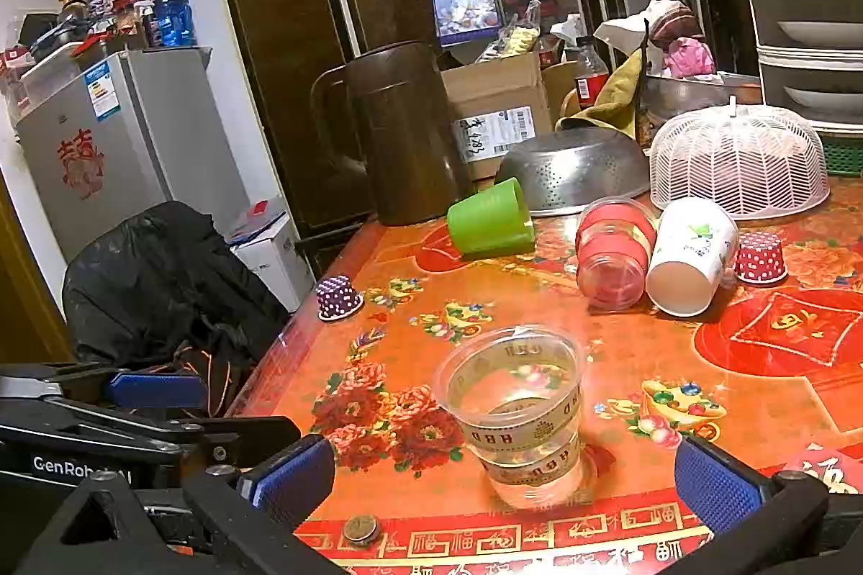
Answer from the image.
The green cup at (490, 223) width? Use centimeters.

8.9 centimeters

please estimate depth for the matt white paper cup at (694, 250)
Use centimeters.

36.6 centimeters

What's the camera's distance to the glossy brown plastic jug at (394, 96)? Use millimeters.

678 millimeters

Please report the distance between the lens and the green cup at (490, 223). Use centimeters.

54.9 centimeters

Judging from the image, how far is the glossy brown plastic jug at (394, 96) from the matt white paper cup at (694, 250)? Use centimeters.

49.0 centimeters

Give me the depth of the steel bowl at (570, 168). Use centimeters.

64.9 centimeters

